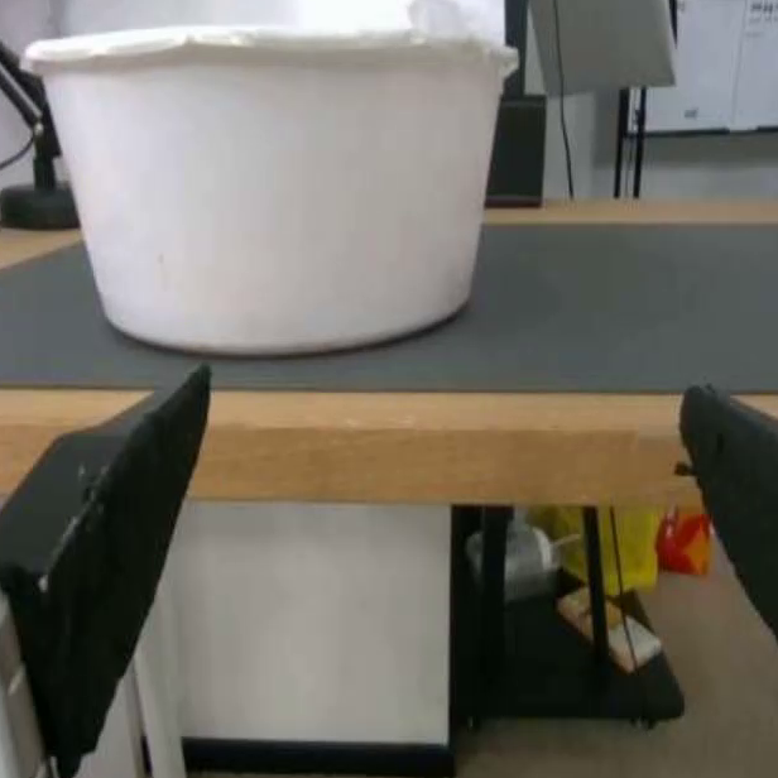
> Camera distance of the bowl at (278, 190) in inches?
9.9 in
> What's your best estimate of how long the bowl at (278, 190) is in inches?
7.6 in
